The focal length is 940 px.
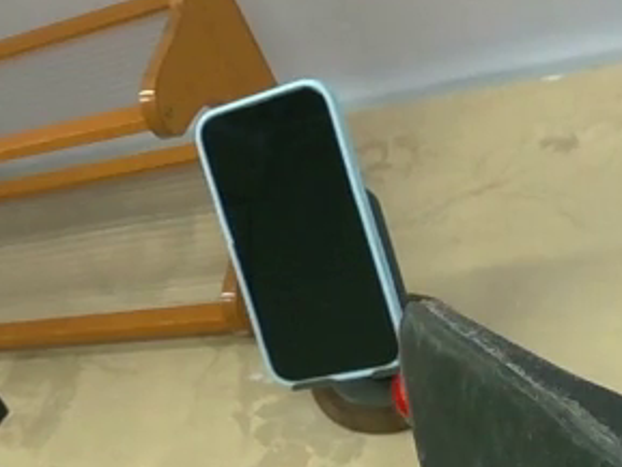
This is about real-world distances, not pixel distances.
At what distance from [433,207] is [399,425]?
6.44 inches

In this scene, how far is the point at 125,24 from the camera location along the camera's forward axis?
639mm

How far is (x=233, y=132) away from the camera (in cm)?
47.5

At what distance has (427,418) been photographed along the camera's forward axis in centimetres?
14.2

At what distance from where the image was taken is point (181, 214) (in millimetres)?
714

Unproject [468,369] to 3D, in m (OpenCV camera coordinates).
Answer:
(0.019, 0.018, 0.127)

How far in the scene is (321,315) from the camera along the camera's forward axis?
0.48m

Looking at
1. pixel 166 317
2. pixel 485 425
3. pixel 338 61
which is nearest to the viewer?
pixel 485 425

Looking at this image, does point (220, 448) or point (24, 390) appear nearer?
point (220, 448)

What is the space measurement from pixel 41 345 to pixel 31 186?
18.7 centimetres

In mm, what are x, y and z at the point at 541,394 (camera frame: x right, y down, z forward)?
(24, 18, 109)

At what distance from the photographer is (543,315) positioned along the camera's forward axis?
1.771 ft

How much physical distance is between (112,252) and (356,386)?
0.865 ft

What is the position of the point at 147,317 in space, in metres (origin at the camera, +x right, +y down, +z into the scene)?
(-0.111, 0.056, 0.619)

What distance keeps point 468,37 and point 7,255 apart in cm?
40.4

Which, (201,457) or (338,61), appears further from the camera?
(338,61)

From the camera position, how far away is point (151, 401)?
596mm

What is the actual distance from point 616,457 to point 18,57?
64.8cm

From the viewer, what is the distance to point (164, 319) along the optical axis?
0.61m

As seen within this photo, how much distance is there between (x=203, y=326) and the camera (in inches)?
23.57

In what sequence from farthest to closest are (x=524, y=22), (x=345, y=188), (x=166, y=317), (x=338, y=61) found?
1. (x=338, y=61)
2. (x=524, y=22)
3. (x=166, y=317)
4. (x=345, y=188)

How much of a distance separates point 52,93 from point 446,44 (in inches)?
11.37
